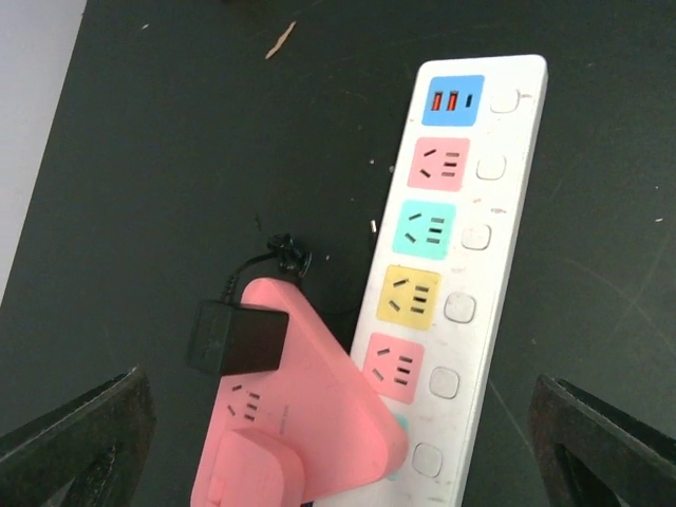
Operator: Trimming the image from the top edge downward, which of the pink adapter or the socket stays visible longer? Return JSON.
Robot: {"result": "the pink adapter"}
Operator: After flipping this image so top swaps with bottom, is the socket on the left or right? Return JSON.
Robot: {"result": "right"}
Operator: With image rows numbered from the top starting at zero, is the row number of the pink adapter larger than that of the socket? Return JSON.
Robot: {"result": "yes"}
Operator: In image pixels, stepping by dx = x of the pink adapter minus x of the socket moves you which way, right or left? Return JSON.
Robot: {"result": "left"}
